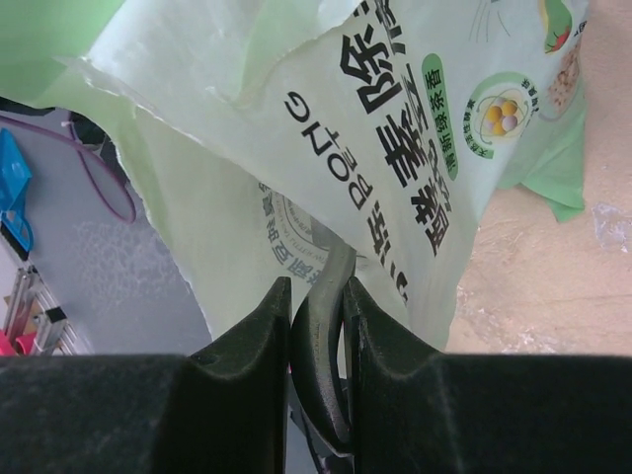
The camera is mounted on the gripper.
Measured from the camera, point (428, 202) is 6 inches away.
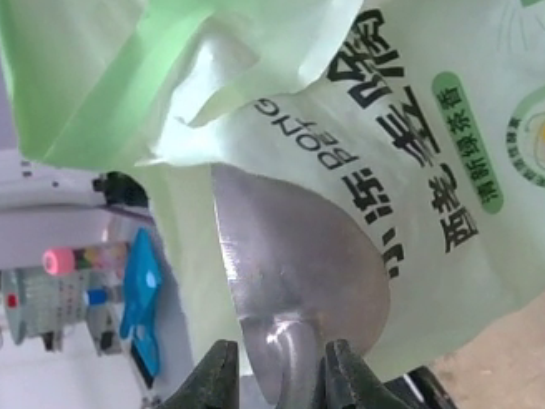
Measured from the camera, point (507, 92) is 10 inches away.
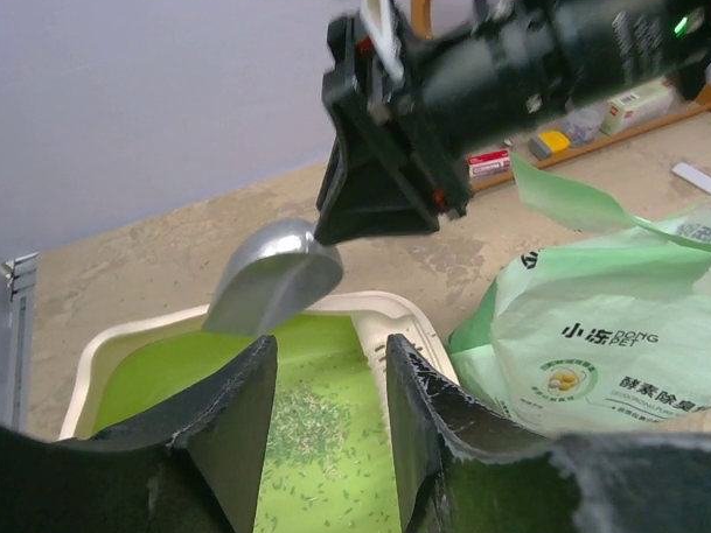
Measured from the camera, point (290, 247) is 12 inches away.
